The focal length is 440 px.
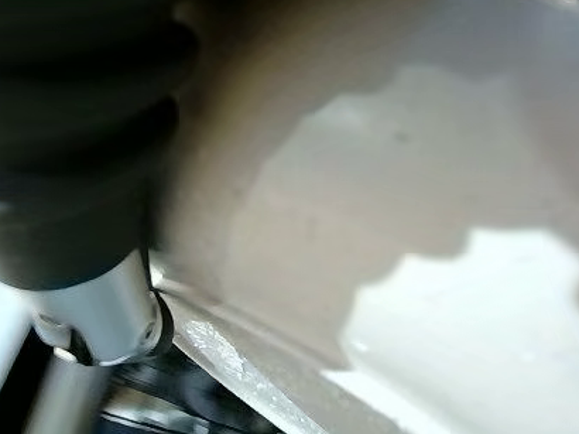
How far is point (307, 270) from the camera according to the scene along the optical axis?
0.267 feet

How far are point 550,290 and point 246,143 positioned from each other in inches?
2.05

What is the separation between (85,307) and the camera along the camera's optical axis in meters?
0.09

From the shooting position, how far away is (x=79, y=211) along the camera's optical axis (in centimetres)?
6.9

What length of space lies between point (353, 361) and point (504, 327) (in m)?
0.03

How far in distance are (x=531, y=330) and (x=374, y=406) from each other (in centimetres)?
3.7

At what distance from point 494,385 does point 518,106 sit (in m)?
0.04

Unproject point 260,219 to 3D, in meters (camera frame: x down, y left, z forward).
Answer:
(0.001, 0.005, 0.081)

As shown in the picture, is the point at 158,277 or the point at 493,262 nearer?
the point at 493,262

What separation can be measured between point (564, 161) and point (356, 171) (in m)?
0.03

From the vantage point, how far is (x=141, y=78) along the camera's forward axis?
0.06 m

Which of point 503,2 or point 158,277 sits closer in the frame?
point 503,2

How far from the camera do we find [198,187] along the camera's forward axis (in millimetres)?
84

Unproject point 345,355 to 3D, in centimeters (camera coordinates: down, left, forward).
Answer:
(2.7, -1.1, 8.5)

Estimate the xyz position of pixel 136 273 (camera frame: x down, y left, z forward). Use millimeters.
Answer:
(12, 32, 91)

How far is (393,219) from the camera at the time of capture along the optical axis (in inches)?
3.06

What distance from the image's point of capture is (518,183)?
7.2 centimetres

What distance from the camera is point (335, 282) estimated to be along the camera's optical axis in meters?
0.08

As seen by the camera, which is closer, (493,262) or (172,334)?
(493,262)

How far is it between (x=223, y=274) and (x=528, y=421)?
5.8 cm

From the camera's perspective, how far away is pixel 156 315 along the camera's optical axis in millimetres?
100
